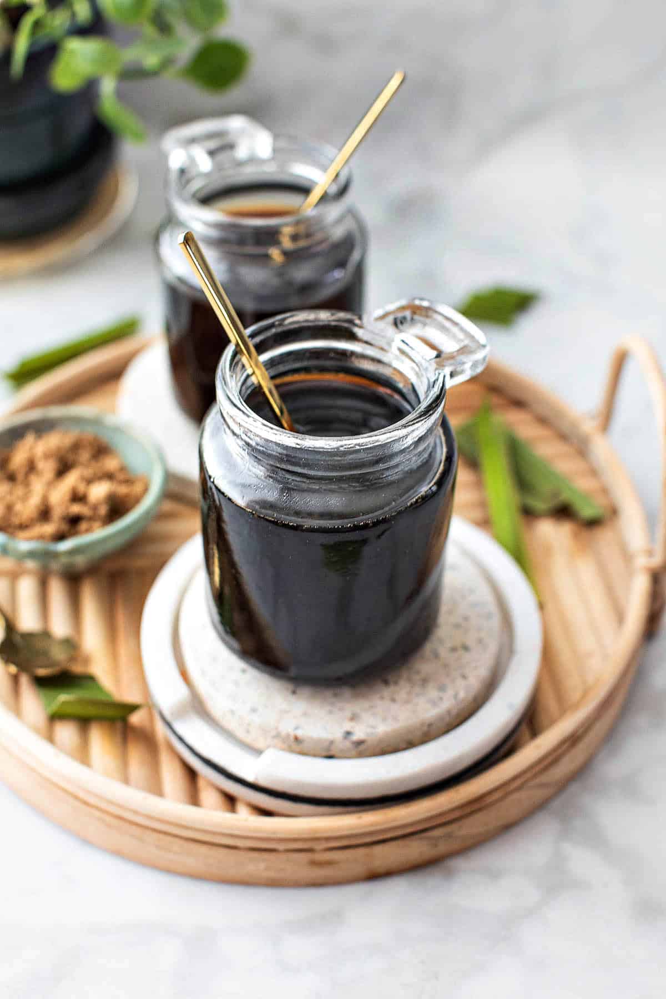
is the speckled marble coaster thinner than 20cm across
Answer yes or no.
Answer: yes
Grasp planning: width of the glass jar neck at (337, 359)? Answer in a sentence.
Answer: Width-wise, the glass jar neck at (337, 359) comes in at 6.7cm.
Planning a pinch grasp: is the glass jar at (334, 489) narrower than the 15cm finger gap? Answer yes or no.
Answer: yes
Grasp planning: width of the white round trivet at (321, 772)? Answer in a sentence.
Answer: The span of the white round trivet at (321, 772) from edge to edge is 11.9cm.
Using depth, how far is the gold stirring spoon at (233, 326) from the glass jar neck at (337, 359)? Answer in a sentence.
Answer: A string stretched from the gold stirring spoon at (233, 326) to the glass jar neck at (337, 359) would measure 4.9cm.
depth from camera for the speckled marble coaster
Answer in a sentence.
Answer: The distance between the lens and the speckled marble coaster is 56.4cm.
